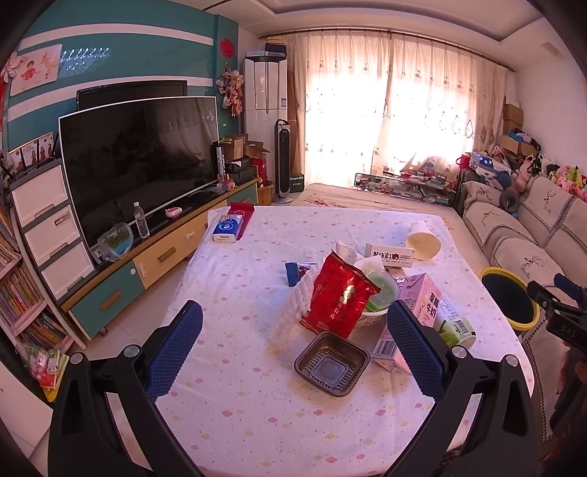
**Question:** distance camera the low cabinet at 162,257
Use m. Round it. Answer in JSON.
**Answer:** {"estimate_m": 1.3}

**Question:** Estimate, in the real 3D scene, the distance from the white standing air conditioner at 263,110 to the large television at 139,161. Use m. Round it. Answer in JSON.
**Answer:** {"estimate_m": 1.6}

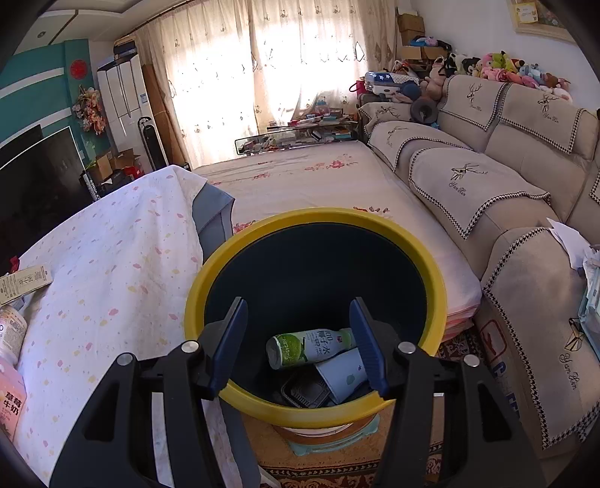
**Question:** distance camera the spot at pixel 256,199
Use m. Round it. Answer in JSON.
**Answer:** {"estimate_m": 1.4}

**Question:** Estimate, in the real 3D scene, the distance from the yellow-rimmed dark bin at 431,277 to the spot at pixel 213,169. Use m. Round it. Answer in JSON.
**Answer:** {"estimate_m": 2.3}

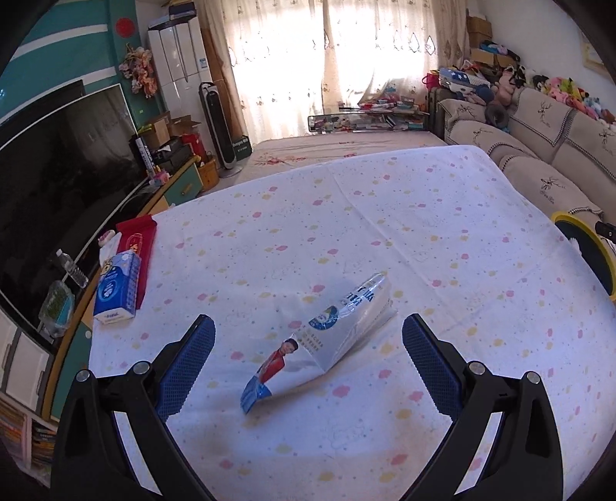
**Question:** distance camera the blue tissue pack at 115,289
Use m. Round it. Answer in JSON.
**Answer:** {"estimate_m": 0.2}

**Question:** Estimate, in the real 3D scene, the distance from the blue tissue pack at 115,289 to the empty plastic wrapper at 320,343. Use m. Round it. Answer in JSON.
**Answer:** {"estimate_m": 0.2}

